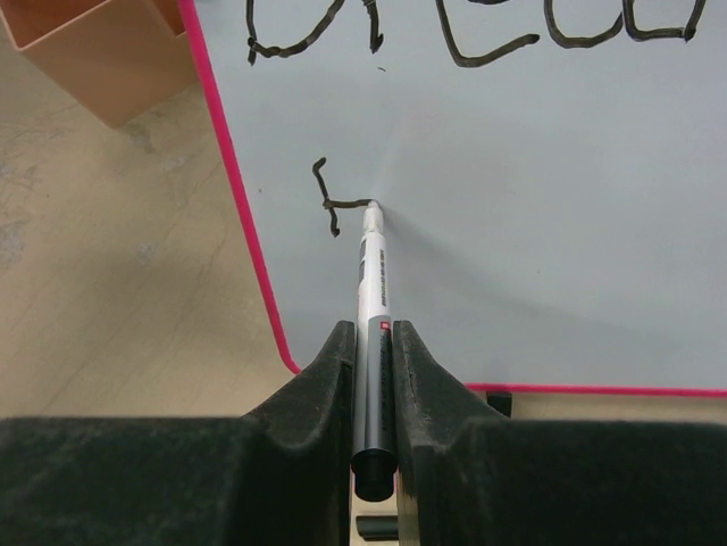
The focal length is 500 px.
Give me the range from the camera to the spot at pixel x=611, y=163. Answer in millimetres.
185mm
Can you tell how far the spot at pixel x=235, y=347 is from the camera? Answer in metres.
0.329m
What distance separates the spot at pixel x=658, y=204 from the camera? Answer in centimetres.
19.2cm
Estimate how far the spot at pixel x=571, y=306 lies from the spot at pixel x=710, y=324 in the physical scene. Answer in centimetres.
6.6cm
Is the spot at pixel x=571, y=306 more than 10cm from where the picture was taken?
yes
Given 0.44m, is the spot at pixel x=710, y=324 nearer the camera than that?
yes
